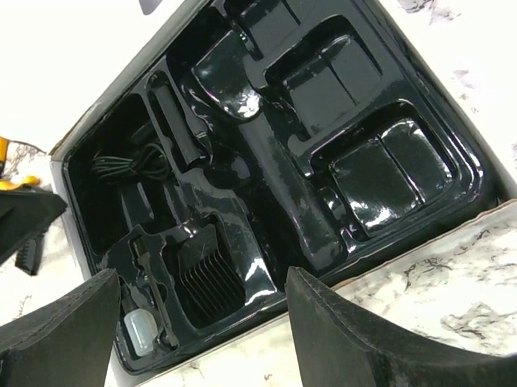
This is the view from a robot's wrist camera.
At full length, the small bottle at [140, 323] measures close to 4.3 centimetres.
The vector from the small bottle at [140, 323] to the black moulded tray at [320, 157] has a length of 16.7 centimetres.
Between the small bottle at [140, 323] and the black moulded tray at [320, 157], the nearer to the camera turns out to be the black moulded tray.
